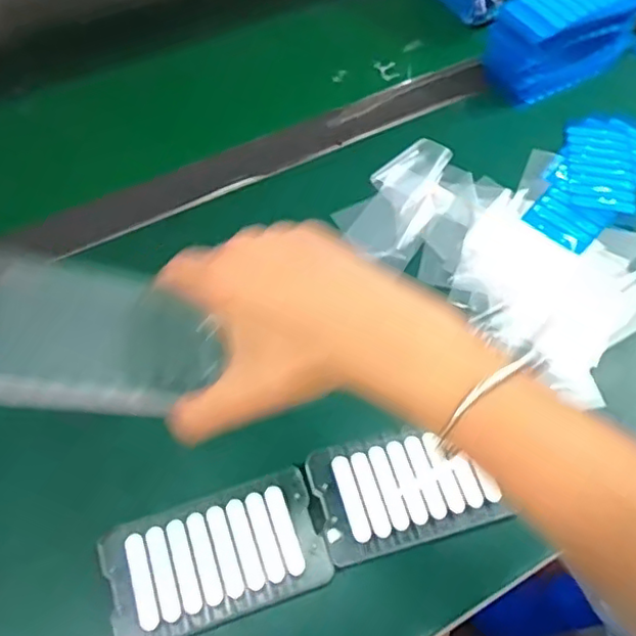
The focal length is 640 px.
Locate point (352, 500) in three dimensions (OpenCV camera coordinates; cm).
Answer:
(2.0, 10.9, 38.5)

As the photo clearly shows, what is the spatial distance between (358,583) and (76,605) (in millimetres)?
157

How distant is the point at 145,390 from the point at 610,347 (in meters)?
0.326

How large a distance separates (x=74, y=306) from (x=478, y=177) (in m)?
0.356

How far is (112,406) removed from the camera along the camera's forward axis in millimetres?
301

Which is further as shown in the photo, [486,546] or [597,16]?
[597,16]

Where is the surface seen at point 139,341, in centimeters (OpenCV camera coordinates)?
(-9.1, 1.2, 32.2)

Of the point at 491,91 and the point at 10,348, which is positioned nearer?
the point at 10,348

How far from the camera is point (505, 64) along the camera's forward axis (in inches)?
22.01

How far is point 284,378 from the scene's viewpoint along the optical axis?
28.4 cm

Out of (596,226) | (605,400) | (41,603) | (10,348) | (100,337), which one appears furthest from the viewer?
(596,226)

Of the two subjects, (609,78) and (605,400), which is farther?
(609,78)

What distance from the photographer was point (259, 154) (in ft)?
1.734

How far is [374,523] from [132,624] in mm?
144

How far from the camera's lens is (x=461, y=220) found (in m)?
0.508

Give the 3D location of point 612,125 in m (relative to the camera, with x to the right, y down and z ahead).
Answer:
(0.264, -0.173, 0.570)

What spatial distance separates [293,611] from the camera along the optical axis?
0.359 m

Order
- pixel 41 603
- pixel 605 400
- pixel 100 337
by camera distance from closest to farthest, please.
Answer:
pixel 100 337 < pixel 41 603 < pixel 605 400

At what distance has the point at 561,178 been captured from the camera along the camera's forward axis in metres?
0.531

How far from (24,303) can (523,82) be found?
18.26 inches

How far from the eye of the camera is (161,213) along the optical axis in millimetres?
500

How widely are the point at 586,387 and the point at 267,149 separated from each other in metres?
0.308

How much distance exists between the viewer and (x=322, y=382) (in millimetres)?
288
